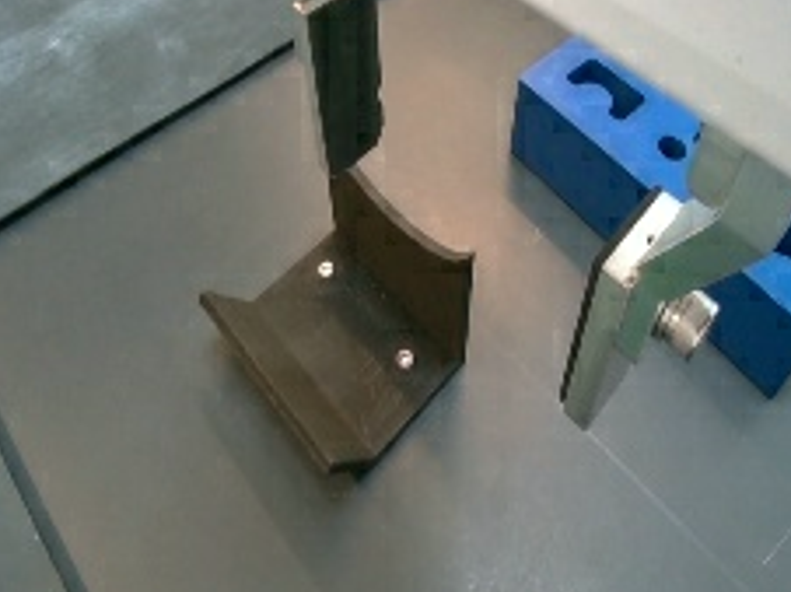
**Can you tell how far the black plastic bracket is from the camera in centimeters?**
34.7 cm

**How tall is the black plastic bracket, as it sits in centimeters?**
6.0 cm

